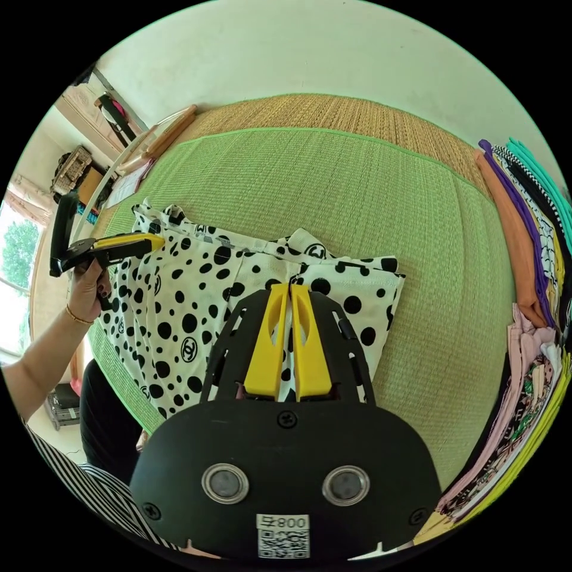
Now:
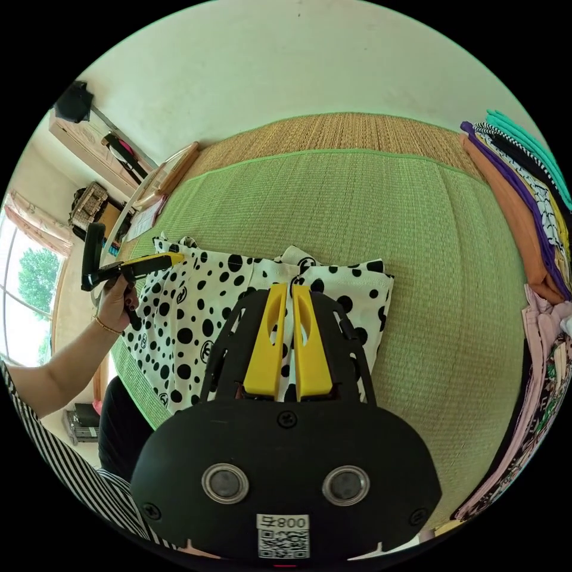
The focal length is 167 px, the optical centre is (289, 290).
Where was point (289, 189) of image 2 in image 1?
[298, 165]
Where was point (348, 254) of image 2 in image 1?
[360, 245]
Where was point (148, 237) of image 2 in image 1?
[129, 204]
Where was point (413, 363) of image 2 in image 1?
[412, 363]
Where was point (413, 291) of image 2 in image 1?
[419, 293]
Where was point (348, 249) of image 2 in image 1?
[359, 240]
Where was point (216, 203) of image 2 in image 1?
[211, 170]
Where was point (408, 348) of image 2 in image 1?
[409, 348]
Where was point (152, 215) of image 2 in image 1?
[136, 180]
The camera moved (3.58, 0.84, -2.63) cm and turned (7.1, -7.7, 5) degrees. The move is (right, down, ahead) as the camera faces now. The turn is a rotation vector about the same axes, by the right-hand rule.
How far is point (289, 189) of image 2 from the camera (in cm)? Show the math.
Match in image 1: (298, 165)
Lens distortion: too large to triangulate
Estimated depth: about 31.9 cm
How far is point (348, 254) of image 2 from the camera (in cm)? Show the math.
Match in image 1: (360, 245)
Lens distortion: small
With the camera's turn undone = (360, 245) rotated by (-7.1, 7.7, -5) degrees = (382, 257)
Parallax in x = 382 - 348 = 34 px
Pixels from centre = 382 - 289 = 93 px
Depth = (focal length * move right - pixels from centre * move ahead) / parallax = (167 * 3.58 - 93 * (-2.63)) / 34 = (597.86 - (-244.59)) / 34 = 842.45 / 34 = 24.8 cm
